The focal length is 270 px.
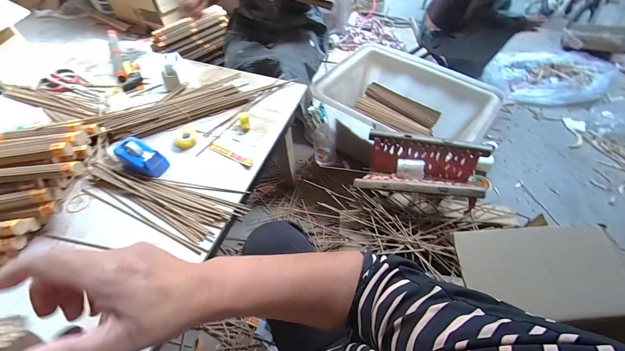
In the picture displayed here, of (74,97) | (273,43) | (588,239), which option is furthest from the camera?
(273,43)

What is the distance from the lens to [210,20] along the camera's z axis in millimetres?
1137

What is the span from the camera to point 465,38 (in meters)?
1.298

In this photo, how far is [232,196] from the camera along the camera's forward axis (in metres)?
0.560

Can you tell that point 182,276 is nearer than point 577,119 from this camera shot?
Yes

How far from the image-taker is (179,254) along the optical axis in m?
0.482

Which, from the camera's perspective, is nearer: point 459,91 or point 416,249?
point 416,249

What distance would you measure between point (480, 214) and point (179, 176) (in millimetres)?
775

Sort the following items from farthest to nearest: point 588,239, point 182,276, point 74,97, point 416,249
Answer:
point 74,97
point 416,249
point 588,239
point 182,276

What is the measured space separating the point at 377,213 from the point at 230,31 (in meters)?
0.857

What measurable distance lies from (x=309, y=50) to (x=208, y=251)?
78.4cm

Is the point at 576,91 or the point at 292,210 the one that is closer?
the point at 292,210

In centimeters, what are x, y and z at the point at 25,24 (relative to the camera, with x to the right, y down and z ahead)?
(-186.6, -98.5, 174.7)

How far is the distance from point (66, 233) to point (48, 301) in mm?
416

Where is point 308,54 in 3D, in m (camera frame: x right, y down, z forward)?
(-0.016, -0.431, 0.961)

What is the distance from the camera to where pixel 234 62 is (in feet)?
2.874

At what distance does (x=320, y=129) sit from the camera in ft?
3.441

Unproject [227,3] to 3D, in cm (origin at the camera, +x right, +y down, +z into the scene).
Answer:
(-36.7, -74.5, 116.2)

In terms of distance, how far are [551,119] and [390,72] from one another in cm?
91.1

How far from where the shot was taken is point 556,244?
1.574 ft

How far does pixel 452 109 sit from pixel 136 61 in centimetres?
112.3

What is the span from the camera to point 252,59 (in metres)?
0.860

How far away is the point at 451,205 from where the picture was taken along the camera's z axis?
783 millimetres
